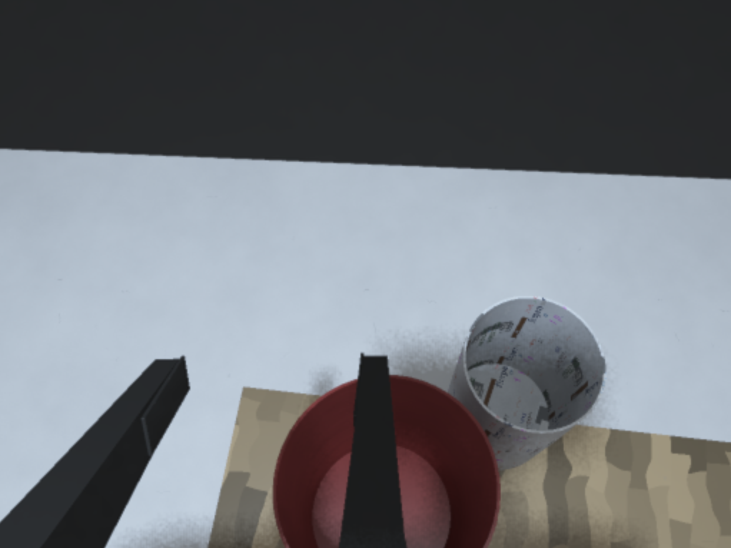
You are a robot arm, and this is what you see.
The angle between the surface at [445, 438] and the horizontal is 86 degrees.
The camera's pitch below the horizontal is 63 degrees.
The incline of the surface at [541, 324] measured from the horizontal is 89 degrees.
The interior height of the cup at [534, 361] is 98 mm.
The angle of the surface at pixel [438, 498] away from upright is 89 degrees.
